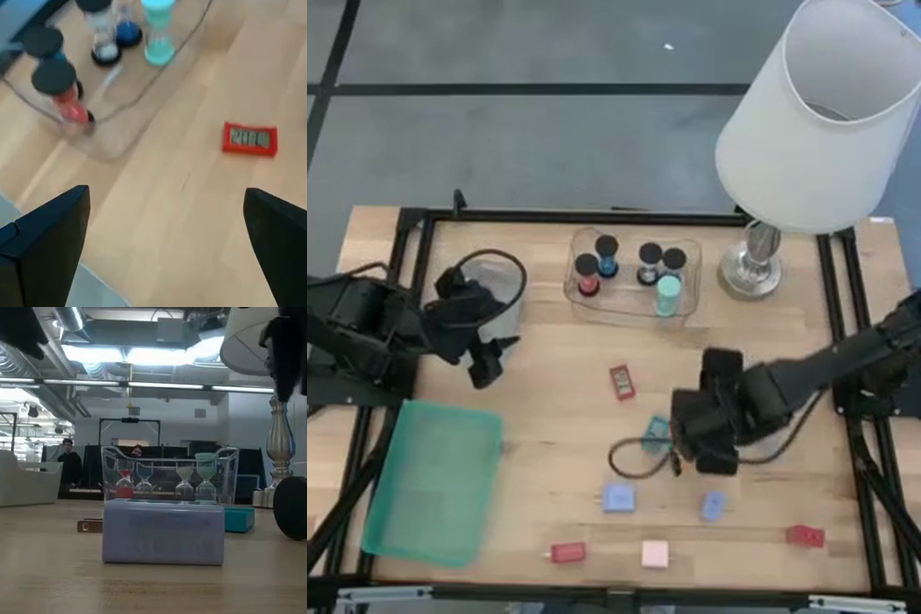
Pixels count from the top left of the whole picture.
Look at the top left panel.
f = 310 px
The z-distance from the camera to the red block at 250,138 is 0.37 meters.
